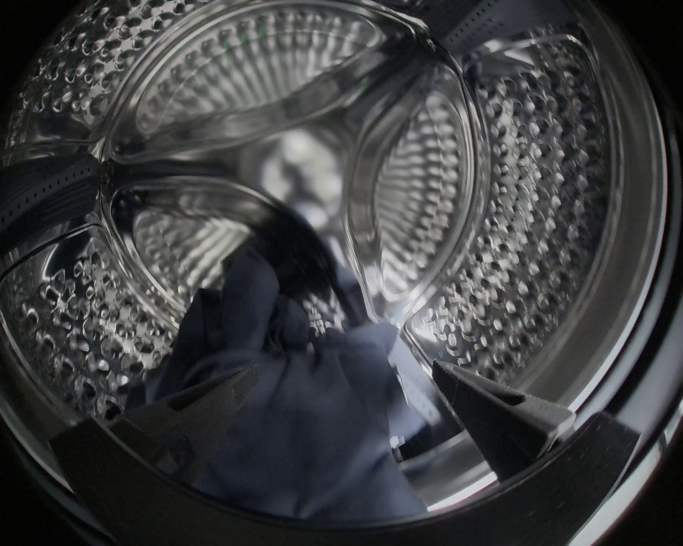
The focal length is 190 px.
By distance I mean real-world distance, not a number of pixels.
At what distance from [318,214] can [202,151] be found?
13.0 cm

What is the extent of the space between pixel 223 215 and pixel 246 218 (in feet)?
0.085

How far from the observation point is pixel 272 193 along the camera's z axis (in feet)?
0.523

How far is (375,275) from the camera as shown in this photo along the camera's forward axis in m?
0.227

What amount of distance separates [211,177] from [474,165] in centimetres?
32.0

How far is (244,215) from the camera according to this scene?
6.50 inches

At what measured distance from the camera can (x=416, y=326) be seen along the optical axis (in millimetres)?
263

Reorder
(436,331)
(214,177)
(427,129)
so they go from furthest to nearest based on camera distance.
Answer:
(436,331) → (427,129) → (214,177)

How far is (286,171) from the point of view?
5.94 inches

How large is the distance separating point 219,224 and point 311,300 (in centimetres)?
13.6

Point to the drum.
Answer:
(513,212)

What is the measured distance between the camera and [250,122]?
4.82 inches

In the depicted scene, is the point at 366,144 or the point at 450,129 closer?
the point at 366,144

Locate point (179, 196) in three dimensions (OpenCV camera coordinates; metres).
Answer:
(-0.168, -0.078, 0.144)

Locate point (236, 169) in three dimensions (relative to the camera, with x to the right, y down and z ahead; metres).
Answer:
(-0.097, -0.095, 0.142)

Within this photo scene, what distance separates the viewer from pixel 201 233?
166 mm

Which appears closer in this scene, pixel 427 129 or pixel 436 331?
pixel 427 129

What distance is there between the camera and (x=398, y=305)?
0.274 meters
